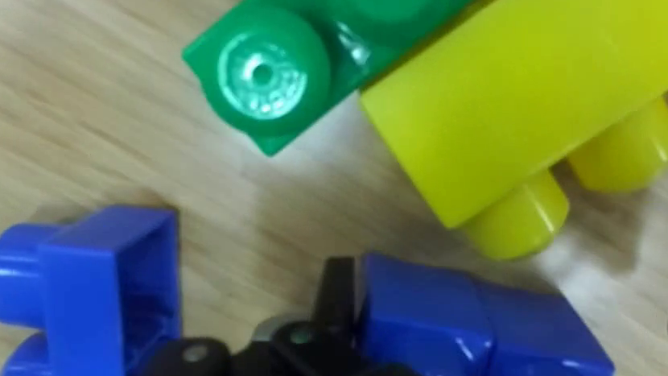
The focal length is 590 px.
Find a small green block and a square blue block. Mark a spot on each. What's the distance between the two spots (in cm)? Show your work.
Small green block: at (331, 30), depth ≈ 12.9 cm
Square blue block: at (481, 332), depth ≈ 14.3 cm
Difference in the image plane ≈ 7.7 cm
Depth difference = 14.3 − 12.9 = 1.4 cm
Straight-line distance = √(difference in the image plane² + depth difference²) = √(7.7² + 1.4²) = 7.8 cm
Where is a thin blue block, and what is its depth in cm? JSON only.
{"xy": [87, 345], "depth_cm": 14.0}
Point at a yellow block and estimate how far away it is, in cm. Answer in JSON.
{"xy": [581, 70], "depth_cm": 12.9}
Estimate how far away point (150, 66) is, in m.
0.152
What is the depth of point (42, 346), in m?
0.154
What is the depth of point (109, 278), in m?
0.135
